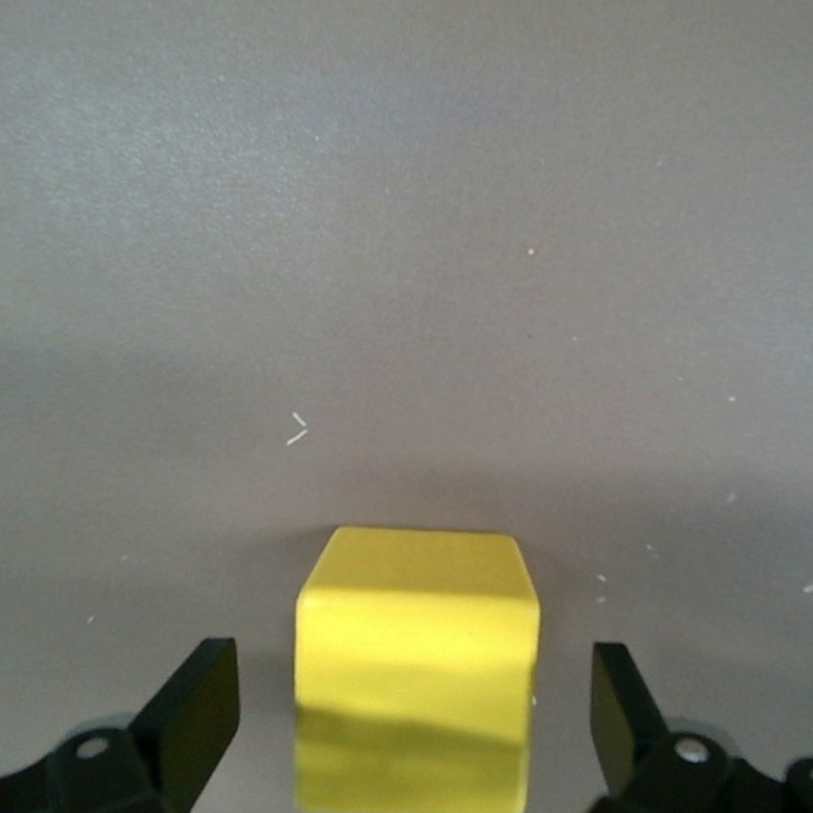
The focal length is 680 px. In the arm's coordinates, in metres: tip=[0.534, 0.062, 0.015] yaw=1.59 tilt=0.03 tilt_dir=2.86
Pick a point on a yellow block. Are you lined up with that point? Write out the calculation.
Yellow block: pixel (415, 686)
Going straight down, the gripper lands at: (421, 665)
Offset right in the picture ~ 0.000 m
Offset up in the picture ~ 0.007 m (as if seen from straight overhead; perspective puts the point's pixel below the landing spot)
Picture right, in the arm's axes = (cos(yaw), sin(yaw)) = (cos(1.59), sin(1.59)) = (-0.019, 1.000)
Picture up, in the arm's axes = (-sin(yaw), cos(yaw)) = (-1.000, -0.019)
Move = offset right * picture right + offset up * picture up = 0.000 * (-0.019, 1.000) + 0.007 * (-1.000, -0.019) = (-0.007, 0.000) m
New position = tip + move = (0.534, 0.062) + (-0.007, 0.000) = (0.527, 0.062) m
Length of the move = sqrt((-0.007)**2 + 0.000**2) = 0.007 m
Lined up (within 0.02 m)? 0.007 < 0.02, so yes
